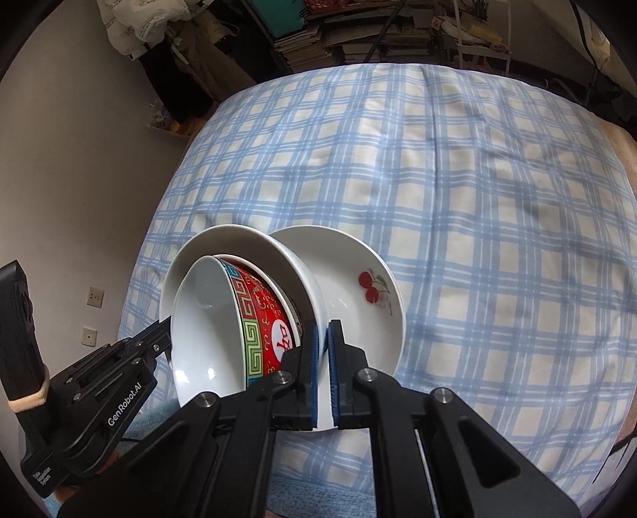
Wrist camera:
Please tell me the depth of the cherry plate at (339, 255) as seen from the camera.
21.6 centimeters.
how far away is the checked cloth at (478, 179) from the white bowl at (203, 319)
28.0 centimeters.
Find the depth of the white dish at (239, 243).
14.8 centimeters.
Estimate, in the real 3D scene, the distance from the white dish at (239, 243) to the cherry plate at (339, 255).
9.6 centimeters.
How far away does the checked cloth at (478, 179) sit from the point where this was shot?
20.1 centimeters.
